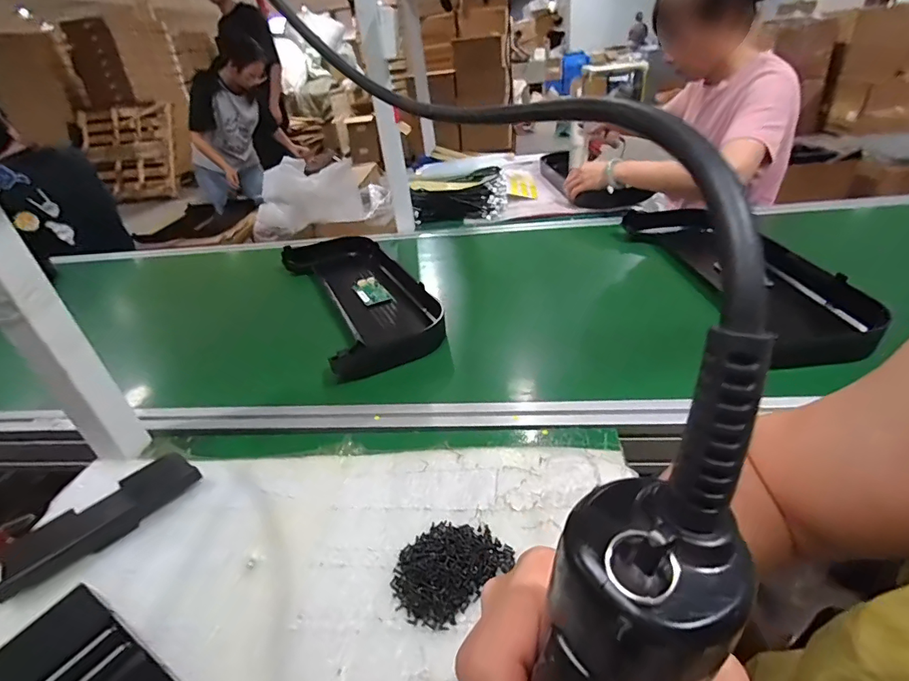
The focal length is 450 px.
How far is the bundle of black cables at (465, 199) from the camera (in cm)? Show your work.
Endpoints: (412, 206), (507, 190)
True size: about 24.6 cm
Size in pixels = sqrt((507 - 412)^2 + (206 - 190)^2) = 96 px
Distance = focal length * true size / size in pixels = 450 * 24.6 / 96 = 115.3 cm
